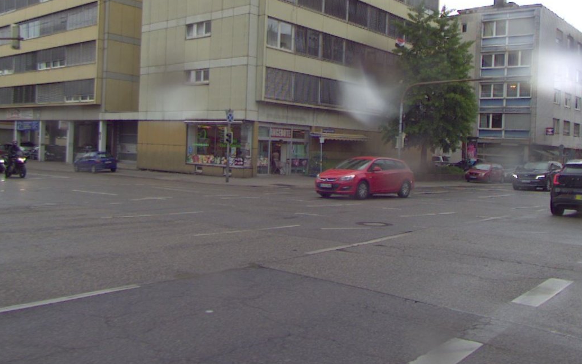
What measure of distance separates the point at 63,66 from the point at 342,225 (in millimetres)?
42538

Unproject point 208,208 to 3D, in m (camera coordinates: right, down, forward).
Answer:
(-1.91, 0.58, 12.84)

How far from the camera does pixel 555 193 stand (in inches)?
571

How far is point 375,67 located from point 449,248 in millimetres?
36520

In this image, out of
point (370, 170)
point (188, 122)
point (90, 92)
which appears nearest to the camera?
point (370, 170)

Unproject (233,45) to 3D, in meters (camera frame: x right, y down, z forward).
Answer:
(-3.55, -8.06, 33.61)

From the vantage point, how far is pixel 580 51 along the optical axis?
6247 centimetres

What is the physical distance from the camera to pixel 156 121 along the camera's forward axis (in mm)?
38786

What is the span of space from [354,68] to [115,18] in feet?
64.0

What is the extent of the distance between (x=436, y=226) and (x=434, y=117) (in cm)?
2874

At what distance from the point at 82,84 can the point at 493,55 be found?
39963 mm

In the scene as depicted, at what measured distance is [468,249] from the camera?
8225 mm

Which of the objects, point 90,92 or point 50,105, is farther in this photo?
point 50,105

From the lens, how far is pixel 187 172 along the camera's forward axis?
34.8m

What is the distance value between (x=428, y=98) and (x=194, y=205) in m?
27.3

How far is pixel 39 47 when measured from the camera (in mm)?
49515

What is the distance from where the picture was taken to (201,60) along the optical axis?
117ft

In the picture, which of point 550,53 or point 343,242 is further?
point 550,53

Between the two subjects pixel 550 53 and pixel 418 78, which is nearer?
pixel 418 78

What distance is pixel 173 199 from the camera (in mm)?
15348

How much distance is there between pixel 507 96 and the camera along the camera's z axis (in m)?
51.7

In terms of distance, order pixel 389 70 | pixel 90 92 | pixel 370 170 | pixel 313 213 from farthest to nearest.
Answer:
pixel 90 92, pixel 389 70, pixel 370 170, pixel 313 213

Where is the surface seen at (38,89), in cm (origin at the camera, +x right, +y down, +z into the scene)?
(-2295, -809, 4971)
